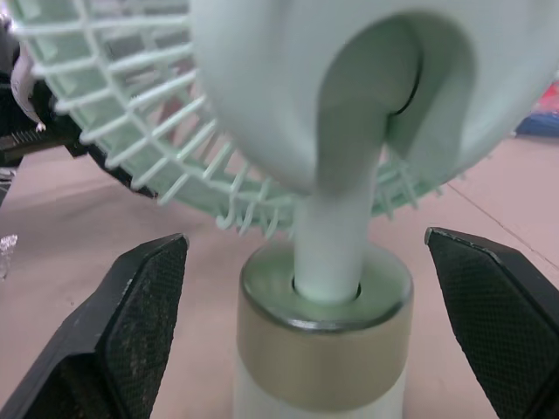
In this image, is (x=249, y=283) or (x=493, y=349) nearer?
(x=493, y=349)

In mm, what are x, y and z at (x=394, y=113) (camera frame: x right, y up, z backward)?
(22, 19, -66)

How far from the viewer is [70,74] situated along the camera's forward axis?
73mm

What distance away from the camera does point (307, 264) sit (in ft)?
0.306

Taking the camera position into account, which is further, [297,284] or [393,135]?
[297,284]

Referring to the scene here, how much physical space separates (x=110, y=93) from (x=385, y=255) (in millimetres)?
90

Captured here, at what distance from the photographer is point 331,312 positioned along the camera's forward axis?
0.093m

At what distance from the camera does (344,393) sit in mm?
95

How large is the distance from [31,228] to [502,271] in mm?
329

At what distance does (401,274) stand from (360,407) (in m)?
0.040

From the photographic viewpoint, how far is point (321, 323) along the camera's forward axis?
3.54 inches

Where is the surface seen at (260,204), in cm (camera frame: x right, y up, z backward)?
(-0.6, 0.2, -9.5)

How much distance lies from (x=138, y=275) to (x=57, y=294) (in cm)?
19.9

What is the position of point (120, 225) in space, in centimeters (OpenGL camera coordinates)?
(-13.0, -1.3, -27.8)

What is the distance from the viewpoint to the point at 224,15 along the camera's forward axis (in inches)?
2.22

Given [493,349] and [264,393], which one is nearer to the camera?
[493,349]

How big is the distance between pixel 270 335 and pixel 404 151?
0.060m

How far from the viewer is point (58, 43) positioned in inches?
2.76

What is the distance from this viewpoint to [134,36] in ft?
0.231

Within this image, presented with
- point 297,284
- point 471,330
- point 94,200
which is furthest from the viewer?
point 94,200

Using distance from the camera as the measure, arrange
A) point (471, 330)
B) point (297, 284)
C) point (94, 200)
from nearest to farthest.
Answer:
point (471, 330) → point (297, 284) → point (94, 200)

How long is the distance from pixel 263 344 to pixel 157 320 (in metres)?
0.035

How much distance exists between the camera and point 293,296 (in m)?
0.098
